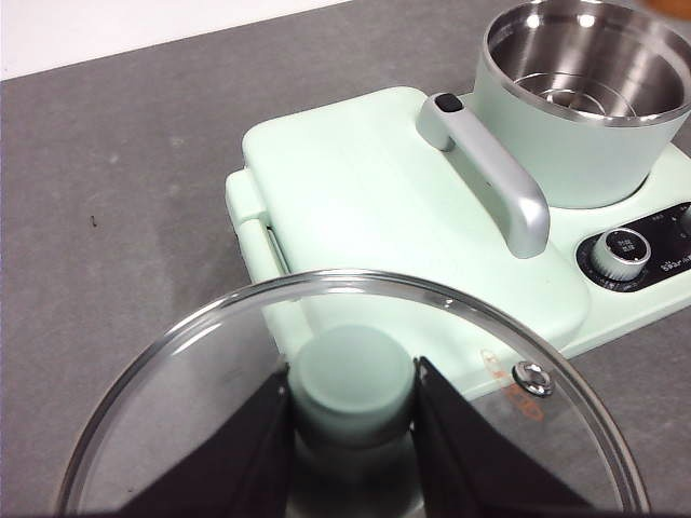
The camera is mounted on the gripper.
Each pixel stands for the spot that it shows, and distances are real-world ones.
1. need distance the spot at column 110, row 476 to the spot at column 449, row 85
About 21.3 in, straight-line.
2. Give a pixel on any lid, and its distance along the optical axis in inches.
column 356, row 394, 3.9 in
